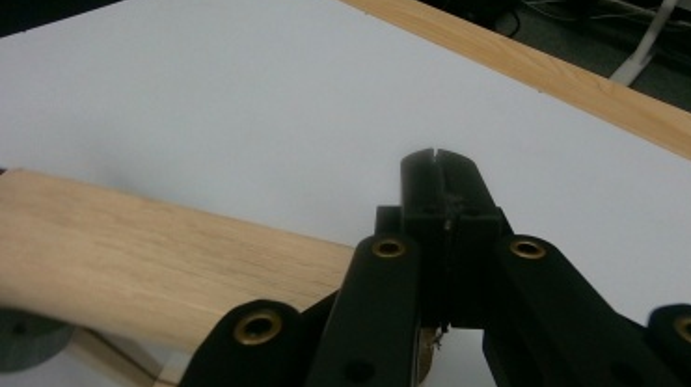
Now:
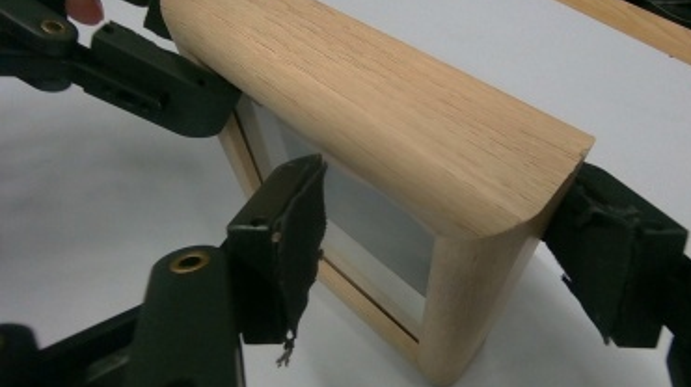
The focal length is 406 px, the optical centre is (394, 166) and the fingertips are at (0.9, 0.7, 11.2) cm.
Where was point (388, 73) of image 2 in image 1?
[256, 270]
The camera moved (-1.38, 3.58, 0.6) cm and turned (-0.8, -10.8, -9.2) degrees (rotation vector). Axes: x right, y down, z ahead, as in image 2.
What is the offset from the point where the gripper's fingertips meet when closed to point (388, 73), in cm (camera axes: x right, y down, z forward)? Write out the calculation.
In image 1: (256, 270)
Lens distortion: small
Without the rotation = (256, 270) rotated by (0.8, 10.8, 9.2) degrees = (324, 243)
Shift in y = 243 - 73 = 170 px
Pixels from centre = 243 - 166 = 77 px
Depth = (focal length · move down - pixels from centre · move ahead) / shift = (406 · 3.58 - 77 · 0.6) / 170 = (1453.48 - 46.2) / 170 = 1407.28 / 170 = 8.3 cm
Right of the camera = (x - centre x) · depth / focal length = (388 - 394) · 8.3 / 406 = -0.1 cm
Down from the camera = (y - centre y) · depth / focal length = (73 - 166) · 8.3 / 406 = -1.9 cm
From the fingertips = (right, down, depth) - fingertips = (-0.1, -1.9, 8.3) - (0.9, 0.7, 11.2) = (-1.0, -2.6, -2.9) cm
Between the fingers? no
